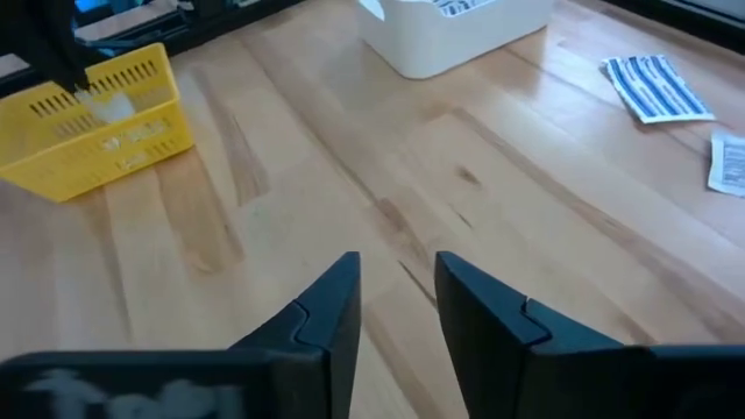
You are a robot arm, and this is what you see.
**Is there more horizontal room between the small white packet seen at (728, 144) and the left edge of the photo than between it and the right edge?**
Yes

**If the small white packet seen at (728, 144) were dragged vertically to the bottom of the photo, would the bottom-right quarter contain it?**
Yes

